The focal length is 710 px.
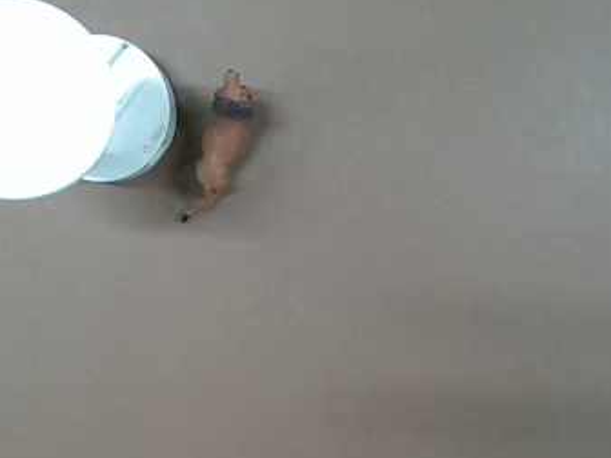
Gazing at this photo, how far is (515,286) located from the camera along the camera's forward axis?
2.111 feet

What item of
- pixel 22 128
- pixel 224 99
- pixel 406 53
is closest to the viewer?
pixel 22 128

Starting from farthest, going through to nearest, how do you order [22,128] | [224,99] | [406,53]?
[406,53]
[224,99]
[22,128]

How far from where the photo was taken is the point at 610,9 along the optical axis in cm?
63.2

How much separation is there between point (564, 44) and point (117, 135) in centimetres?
38.5

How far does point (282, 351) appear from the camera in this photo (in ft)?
2.093

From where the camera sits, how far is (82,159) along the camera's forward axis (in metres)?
0.405

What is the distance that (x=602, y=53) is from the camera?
0.634 metres

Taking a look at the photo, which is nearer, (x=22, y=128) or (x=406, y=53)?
(x=22, y=128)

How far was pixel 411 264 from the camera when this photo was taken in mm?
638

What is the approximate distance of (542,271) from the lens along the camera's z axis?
2.111 ft

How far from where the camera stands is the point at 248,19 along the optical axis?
24.44 inches

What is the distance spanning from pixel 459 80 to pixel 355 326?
0.756 ft

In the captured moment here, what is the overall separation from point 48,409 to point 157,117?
289mm

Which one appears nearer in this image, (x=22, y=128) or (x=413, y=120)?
(x=22, y=128)

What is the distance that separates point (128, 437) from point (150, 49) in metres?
0.349

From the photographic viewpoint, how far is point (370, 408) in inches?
25.38

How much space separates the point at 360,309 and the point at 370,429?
0.376 ft

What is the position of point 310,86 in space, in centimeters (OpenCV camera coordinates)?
(0.3, -12.0, 62.6)

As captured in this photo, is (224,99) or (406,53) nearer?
(224,99)

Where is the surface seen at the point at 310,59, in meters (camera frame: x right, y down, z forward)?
(0.003, -0.143, 0.625)

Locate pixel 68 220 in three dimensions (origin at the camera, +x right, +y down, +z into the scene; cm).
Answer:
(-21.2, -0.7, 62.4)

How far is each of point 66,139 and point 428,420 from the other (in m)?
0.419
